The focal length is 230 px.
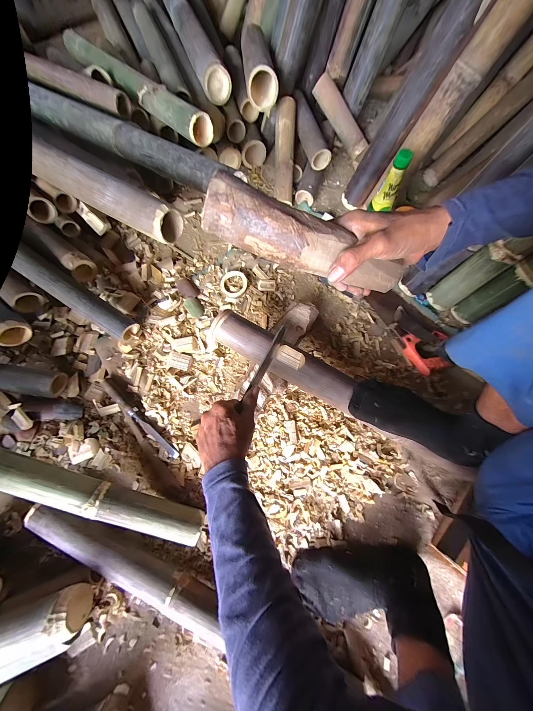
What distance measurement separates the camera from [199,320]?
596 millimetres

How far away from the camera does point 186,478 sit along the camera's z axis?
1.618 feet

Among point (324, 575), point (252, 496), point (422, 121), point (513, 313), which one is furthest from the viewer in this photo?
point (422, 121)

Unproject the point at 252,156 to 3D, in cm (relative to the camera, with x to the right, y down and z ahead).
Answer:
(-4.3, -62.3, 72.4)

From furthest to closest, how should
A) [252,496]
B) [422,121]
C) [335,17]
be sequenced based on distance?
[335,17], [422,121], [252,496]

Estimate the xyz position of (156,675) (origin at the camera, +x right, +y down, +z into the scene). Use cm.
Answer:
(-19.9, 57.7, 41.7)

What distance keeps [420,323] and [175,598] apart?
756 millimetres

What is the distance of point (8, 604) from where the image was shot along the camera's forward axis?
0.396m

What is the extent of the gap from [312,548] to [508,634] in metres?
0.287

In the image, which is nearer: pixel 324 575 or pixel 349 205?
pixel 324 575

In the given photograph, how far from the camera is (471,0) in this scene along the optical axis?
15.17 inches

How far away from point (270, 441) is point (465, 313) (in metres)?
0.563

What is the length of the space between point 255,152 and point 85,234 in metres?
0.550

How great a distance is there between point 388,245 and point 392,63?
3.674 feet

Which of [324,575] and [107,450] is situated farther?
[107,450]

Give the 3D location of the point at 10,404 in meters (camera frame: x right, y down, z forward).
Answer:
(-0.582, 0.112, 0.525)

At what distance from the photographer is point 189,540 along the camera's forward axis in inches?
16.94

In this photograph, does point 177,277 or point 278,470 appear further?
point 177,277

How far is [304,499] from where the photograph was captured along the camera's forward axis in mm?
488

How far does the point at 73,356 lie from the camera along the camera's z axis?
22.42 inches

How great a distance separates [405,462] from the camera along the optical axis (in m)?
0.503

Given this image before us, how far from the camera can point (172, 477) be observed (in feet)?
1.615

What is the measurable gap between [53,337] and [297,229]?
2.197ft
